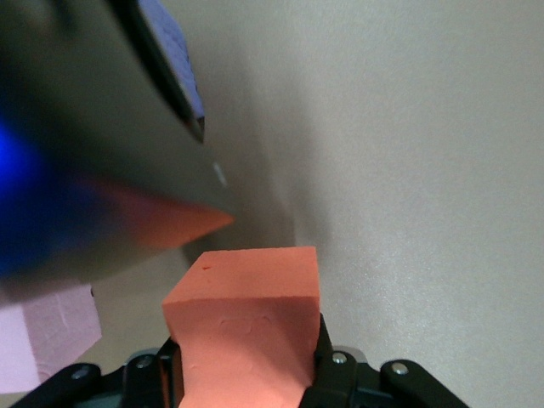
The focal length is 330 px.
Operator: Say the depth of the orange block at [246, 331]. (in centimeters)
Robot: ~12 centimeters.
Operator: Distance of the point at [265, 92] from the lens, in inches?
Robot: ~8 inches.
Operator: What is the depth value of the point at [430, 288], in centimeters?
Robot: ~21 centimeters.
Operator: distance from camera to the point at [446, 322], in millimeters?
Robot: ~207 millimeters.
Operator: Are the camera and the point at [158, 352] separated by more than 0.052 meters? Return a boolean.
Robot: True
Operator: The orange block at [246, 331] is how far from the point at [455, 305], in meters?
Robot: ~0.15 meters.
